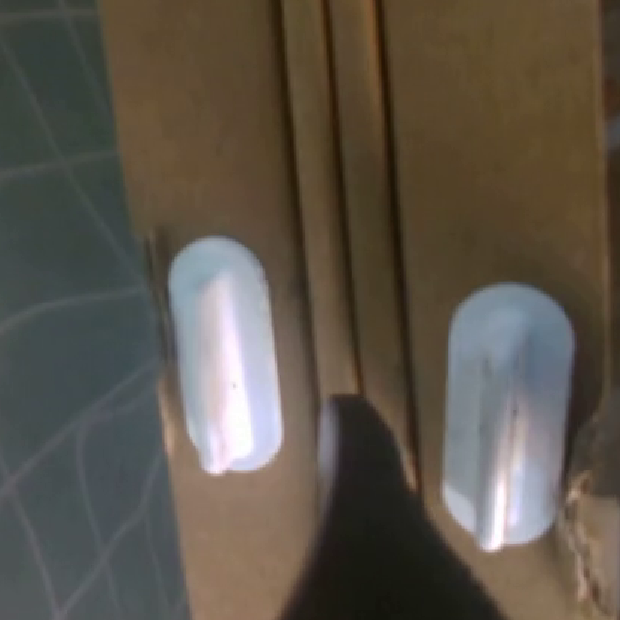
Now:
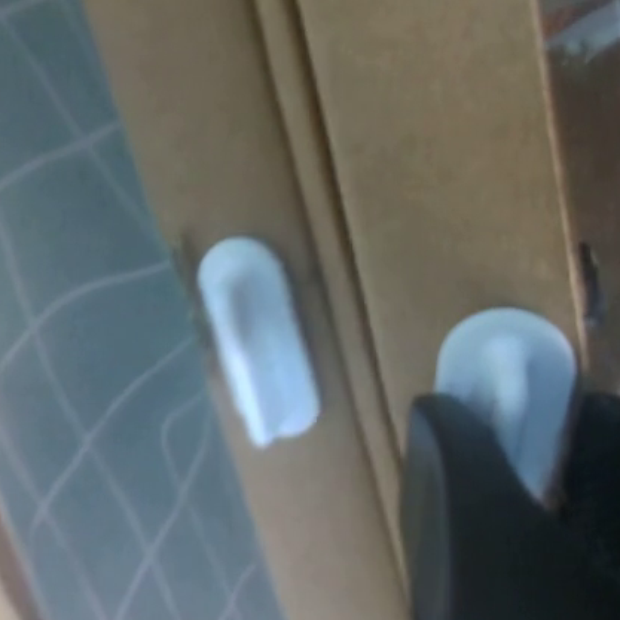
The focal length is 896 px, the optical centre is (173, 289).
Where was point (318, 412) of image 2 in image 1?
[280, 444]
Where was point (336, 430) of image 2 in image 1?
[302, 464]
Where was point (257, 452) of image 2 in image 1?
[204, 484]
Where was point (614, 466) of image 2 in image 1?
moved
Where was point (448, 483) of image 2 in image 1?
on the gripper
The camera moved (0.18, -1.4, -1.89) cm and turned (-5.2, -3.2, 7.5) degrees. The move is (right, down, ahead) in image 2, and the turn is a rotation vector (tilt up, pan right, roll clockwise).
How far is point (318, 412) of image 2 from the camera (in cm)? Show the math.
In image 1: (280, 444)
Lens distortion: small
Corrected for the turn = (280, 444) rotated by (5.2, 3.2, -7.5) degrees = (344, 344)
Disparity in y = 344 - 412 = -68 px
Pixels from centre = 344 - 289 = 55 px
Depth = (focal length × move down - pixels from centre × move ahead) / disparity = (896 × (-1.4) - 55 × (-1.89)) / (-68) = (-1254.4 - (-103.95)) / (-68) = -1150.45 / (-68) = 16.9 cm
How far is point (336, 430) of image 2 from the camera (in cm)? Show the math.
In image 1: (302, 464)
Lens distortion: small
Corrected for the turn = (302, 464) rotated by (5.2, 3.2, -7.5) degrees = (368, 361)
Disparity in y = 361 - 430 = -69 px
Pixels from centre = 361 - 289 = 72 px
Depth = (focal length × move down - pixels from centre × move ahead) / disparity = (896 × (-1.4) - 72 × (-1.89)) / (-69) = (-1254.4 - (-136.08)) / (-69) = -1118.32 / (-69) = 16.2 cm
